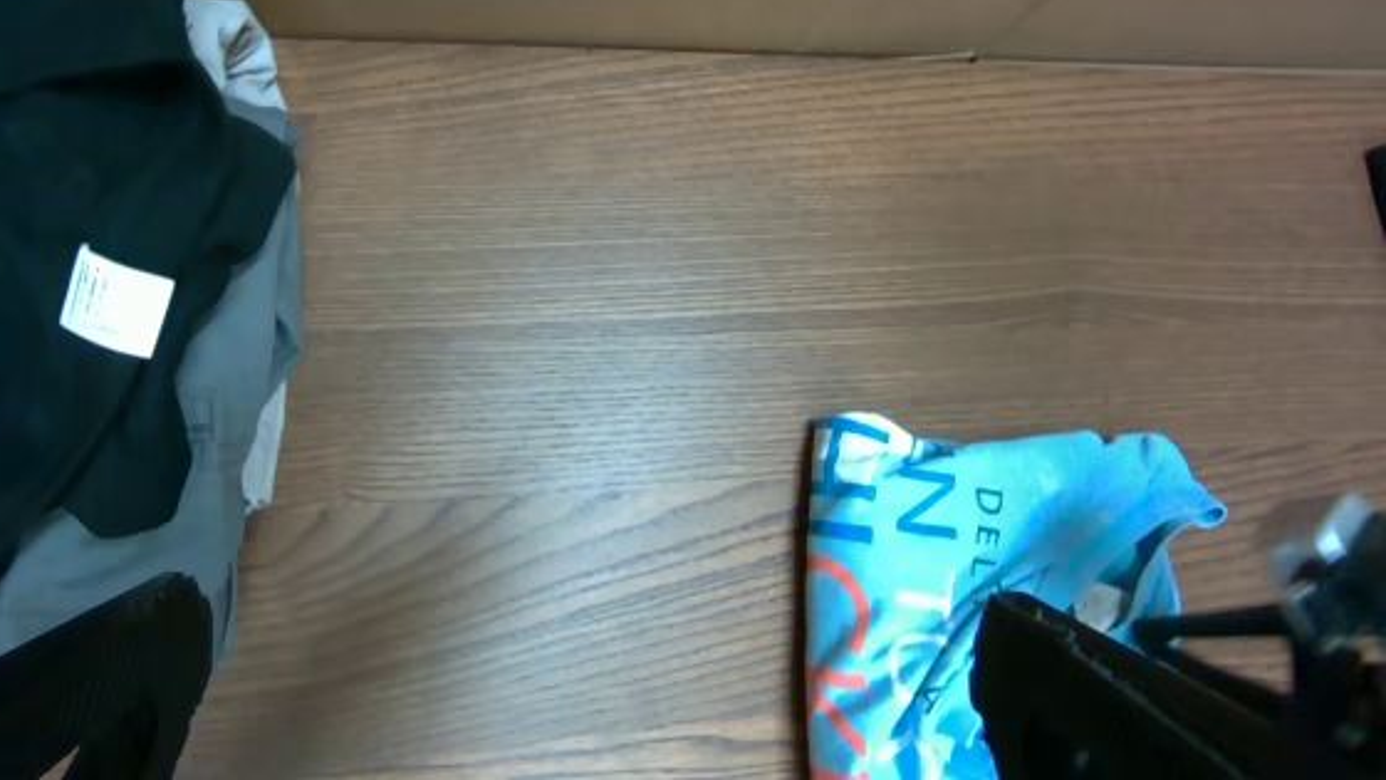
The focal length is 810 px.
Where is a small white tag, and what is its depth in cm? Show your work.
Pixel: (117, 295)
Edge pixels: (70, 285), (161, 323)
Apparent size = sqrt((161 - 70)^2 + (323 - 285)^2) = 99 px
Physical size ≈ 3.0 cm
Distance from the camera = focal length * physical size / apparent size = 810 * 3.0 / 99 = 24.5 cm
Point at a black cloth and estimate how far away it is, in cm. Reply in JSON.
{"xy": [25, 134], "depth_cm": 25.4}
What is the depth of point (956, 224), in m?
0.494
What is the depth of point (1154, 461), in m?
0.428
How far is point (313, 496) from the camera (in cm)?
39.5
